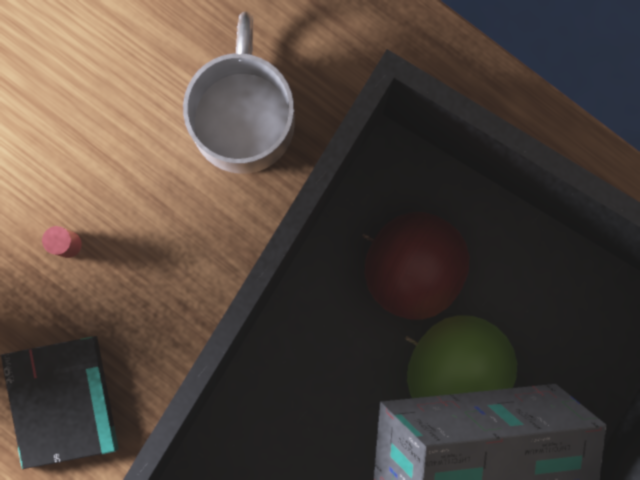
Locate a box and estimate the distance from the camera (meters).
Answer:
(59, 402), 1.462 meters

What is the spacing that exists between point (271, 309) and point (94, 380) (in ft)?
0.468

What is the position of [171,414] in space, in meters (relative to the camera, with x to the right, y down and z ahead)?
(-0.095, 0.112, 1.270)

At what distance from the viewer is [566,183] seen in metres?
1.282

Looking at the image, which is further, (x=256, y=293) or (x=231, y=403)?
(x=231, y=403)

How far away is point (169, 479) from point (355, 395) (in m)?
0.153

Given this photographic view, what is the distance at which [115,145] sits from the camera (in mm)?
1499

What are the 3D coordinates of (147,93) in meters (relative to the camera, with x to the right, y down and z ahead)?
(-0.131, -0.111, 1.501)

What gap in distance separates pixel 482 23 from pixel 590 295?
0.789 metres

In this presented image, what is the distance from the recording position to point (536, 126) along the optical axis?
4.922ft

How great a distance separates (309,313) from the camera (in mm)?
1490

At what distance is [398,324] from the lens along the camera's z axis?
4.888 ft

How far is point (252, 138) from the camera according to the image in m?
1.495

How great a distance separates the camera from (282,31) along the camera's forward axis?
1.503 meters

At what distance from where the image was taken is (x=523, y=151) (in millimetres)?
1278

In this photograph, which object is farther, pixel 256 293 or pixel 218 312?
pixel 218 312

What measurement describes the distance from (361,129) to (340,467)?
318 millimetres

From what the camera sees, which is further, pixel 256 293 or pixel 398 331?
pixel 398 331
